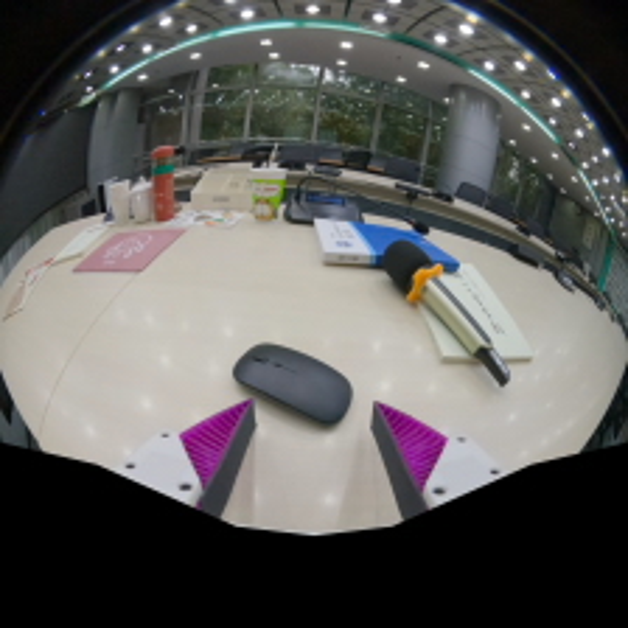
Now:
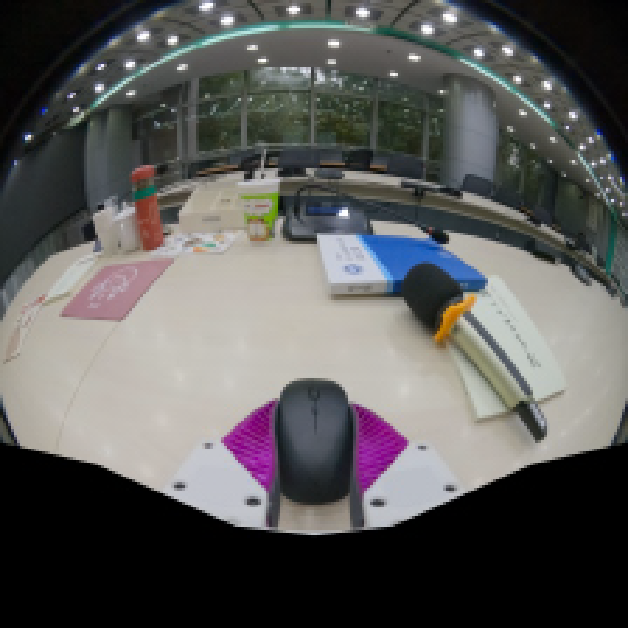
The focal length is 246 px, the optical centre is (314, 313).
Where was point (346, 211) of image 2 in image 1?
[341, 202]
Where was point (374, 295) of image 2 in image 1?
[360, 266]
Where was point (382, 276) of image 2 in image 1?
[367, 251]
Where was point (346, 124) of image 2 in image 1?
[348, 124]
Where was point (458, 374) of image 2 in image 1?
[426, 326]
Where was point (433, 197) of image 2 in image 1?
[424, 200]
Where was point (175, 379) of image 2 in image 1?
[192, 313]
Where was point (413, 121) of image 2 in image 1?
[415, 127]
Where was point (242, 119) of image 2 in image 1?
[247, 111]
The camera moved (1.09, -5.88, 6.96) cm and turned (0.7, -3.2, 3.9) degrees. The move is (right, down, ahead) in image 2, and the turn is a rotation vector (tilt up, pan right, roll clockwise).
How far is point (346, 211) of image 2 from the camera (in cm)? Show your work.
Match in image 1: (341, 202)
Lens distortion: too large to triangulate
Depth by eye ≈ 55.6 cm
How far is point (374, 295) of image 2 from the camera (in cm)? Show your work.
Match in image 1: (360, 266)
Lens distortion: small
Corrected for the turn = (360, 266) rotated by (-0.7, 3.2, -3.9) degrees = (371, 265)
Disparity in y = 265 - 295 = -30 px
Pixels from centre = 265 - 313 = -48 px
Depth = (focal length · move down - pixels from centre · move ahead) / disparity = (246 · (-5.88) - (-48) · 6.96) / (-30) = (-1446.48 - (-334.08)) / (-30) = -1112.4 / (-30) = 37.1 cm
